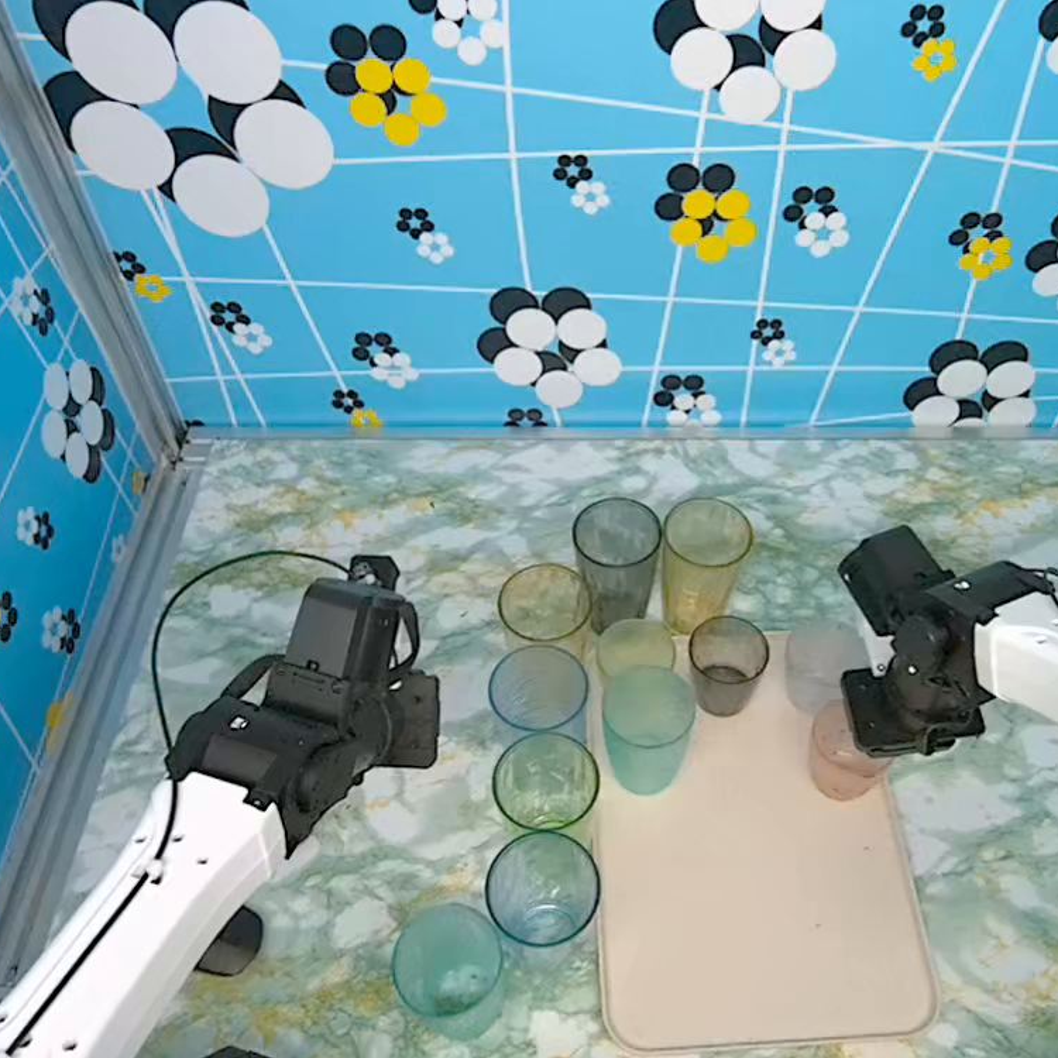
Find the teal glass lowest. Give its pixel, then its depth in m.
(450, 967), 0.844 m
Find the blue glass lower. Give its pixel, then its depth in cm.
(540, 897), 85.8 cm
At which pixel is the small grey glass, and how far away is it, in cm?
(728, 651), 99.6 cm
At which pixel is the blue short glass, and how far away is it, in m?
(533, 687), 0.933 m
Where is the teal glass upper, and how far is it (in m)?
(651, 727), 0.870 m
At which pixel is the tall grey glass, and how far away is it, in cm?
(615, 563), 95.1 cm
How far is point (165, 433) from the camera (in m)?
1.239
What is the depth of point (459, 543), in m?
1.128
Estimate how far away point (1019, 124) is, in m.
0.979
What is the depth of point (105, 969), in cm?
45.5
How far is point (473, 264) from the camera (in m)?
1.101
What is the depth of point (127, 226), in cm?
105.3
